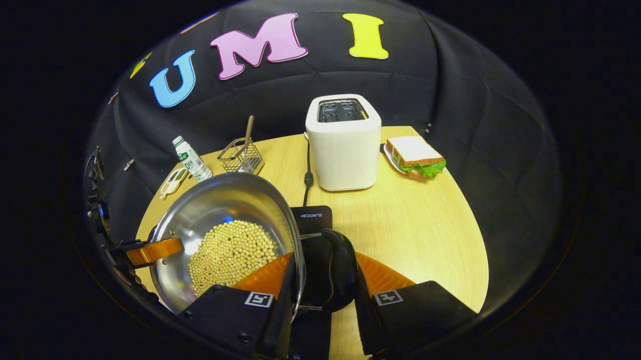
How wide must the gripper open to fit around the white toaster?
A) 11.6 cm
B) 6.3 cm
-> A
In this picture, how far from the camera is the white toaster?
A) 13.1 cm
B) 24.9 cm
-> B
